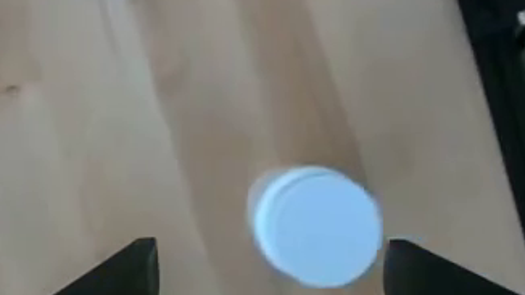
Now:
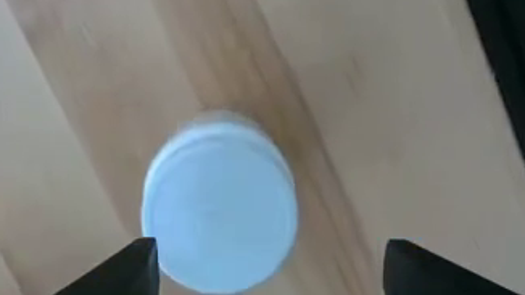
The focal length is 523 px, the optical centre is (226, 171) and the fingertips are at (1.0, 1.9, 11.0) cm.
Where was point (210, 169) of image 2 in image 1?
[318, 197]
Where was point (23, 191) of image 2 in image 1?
[126, 204]
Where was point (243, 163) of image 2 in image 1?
[343, 194]
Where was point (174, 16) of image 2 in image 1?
[270, 87]
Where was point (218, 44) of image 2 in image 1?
[300, 112]
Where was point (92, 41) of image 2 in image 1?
[205, 96]
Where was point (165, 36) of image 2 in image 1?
[260, 100]
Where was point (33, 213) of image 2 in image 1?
[130, 224]
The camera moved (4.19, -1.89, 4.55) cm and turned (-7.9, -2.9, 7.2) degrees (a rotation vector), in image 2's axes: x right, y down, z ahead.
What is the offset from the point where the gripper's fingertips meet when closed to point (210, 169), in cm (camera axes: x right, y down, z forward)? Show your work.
In image 1: (318, 197)
Lens distortion: small
With the camera's turn undone = (318, 197) rotated by (7.9, 2.9, -7.2) degrees = (344, 111)
Shift in x = 344 - 210 = 134 px
Pixels from centre = 344 - 226 = 118 px
Depth = (focal length * move right - pixels from centre * move ahead) / shift = (523 * 4.19 - 118 * 4.55) / 134 = (2191.37 - 536.9) / 134 = 1654.47 / 134 = 12.3 cm
Right of the camera = (x - centre x) * depth / focal length = (210 - 226) * 12.3 / 523 = -0.4 cm
Down from the camera = (y - centre y) * depth / focal length = (169 - 171) * 12.3 / 523 = 0.0 cm
Offset = (right, down, depth) - fingertips = (-0.4, 0.0, 12.3) - (1.0, 1.9, 11.0) = (-1.4, -1.9, 1.3) cm
Between the fingers? no
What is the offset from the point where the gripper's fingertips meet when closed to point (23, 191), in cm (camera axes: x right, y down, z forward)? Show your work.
In image 1: (126, 204)
Lens distortion: small
With the camera's turn undone = (126, 204) rotated by (7.9, 2.9, -7.2) degrees = (154, 143)
Shift in x = 154 - 23 = 131 px
Pixels from centre = 154 - 226 = -72 px
Depth = (focal length * move right - pixels from centre * move ahead) / shift = (523 * 4.19 - (-72) * 4.55) / 131 = (2191.37 - (-327.6)) / 131 = 2518.97 / 131 = 19.2 cm
Right of the camera = (x - centre x) * depth / focal length = (23 - 226) * 19.2 / 523 = -7.5 cm
Down from the camera = (y - centre y) * depth / focal length = (191 - 171) * 19.2 / 523 = 0.7 cm
Offset = (right, down, depth) - fingertips = (-7.5, 0.7, 19.2) - (1.0, 1.9, 11.0) = (-8.5, -1.2, 8.2) cm
Between the fingers? no
